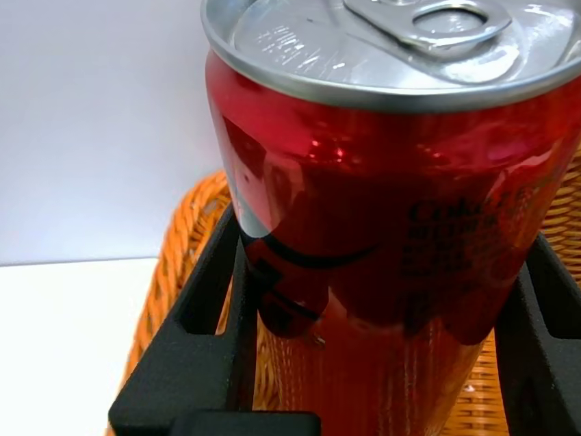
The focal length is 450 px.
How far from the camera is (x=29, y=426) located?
28.2 centimetres

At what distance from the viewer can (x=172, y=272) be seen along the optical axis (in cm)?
20.2

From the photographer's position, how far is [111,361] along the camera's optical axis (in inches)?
11.64

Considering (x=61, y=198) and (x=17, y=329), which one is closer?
(x=61, y=198)

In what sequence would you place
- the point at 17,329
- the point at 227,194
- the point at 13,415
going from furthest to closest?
the point at 17,329, the point at 13,415, the point at 227,194

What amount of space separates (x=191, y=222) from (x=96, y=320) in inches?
5.83

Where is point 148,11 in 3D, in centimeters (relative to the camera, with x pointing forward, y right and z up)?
(18.2, -5.6, 8.2)

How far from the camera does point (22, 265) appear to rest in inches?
14.21

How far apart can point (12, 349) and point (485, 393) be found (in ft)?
1.005

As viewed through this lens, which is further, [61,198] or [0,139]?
[61,198]

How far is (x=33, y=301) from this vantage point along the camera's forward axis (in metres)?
0.342

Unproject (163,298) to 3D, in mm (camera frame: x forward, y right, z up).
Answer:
(195, -53, -34)

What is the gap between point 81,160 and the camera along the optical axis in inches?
10.29

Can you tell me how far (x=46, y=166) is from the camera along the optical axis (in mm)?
269

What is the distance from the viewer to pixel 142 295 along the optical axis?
32.0 centimetres

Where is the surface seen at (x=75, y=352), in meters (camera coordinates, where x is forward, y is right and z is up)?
(0.308, -0.142, -0.090)

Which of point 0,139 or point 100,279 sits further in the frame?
point 100,279

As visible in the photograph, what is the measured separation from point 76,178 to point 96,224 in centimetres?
4.5

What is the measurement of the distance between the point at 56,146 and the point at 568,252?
0.288 metres

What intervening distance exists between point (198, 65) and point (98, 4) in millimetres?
43

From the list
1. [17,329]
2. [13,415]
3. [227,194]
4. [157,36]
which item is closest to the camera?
[157,36]

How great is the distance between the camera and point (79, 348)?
30.9 centimetres

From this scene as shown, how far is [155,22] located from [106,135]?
79mm
